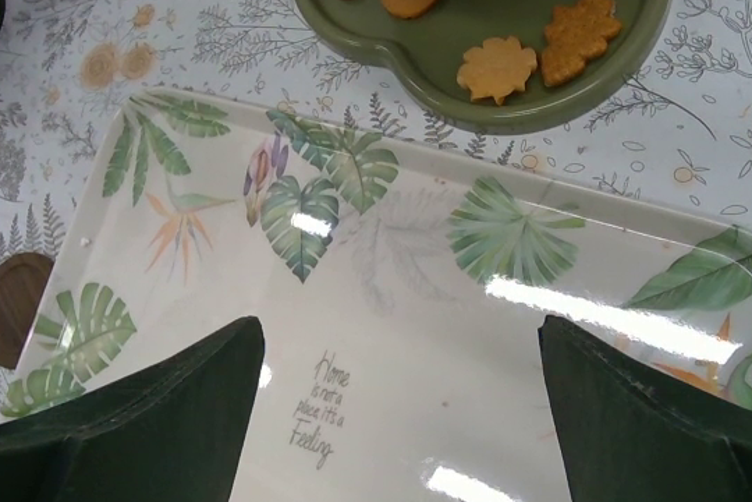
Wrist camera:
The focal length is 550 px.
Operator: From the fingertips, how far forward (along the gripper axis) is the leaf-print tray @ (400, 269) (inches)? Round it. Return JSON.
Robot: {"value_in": 5}
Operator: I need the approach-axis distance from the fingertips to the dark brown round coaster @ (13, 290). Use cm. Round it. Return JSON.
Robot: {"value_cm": 17}
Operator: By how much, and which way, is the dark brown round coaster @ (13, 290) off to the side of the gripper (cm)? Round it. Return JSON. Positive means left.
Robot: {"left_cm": 31}
